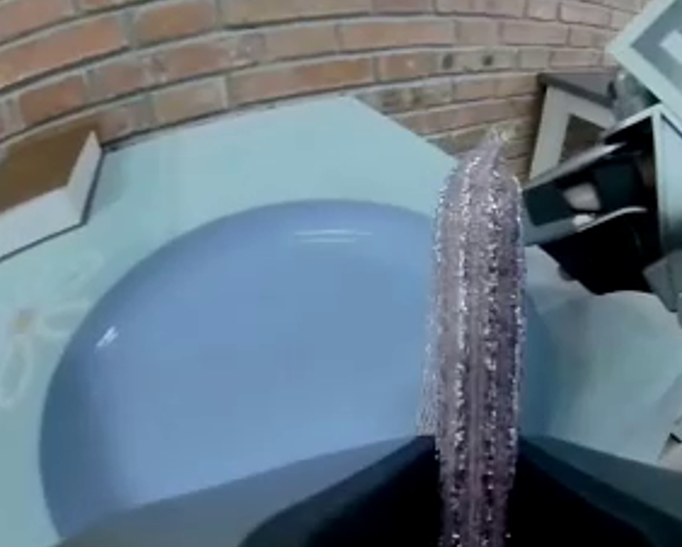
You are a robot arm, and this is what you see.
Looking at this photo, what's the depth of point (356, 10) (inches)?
21.4 in
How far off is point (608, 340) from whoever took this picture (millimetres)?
183 mm
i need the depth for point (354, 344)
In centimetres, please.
21.5 cm
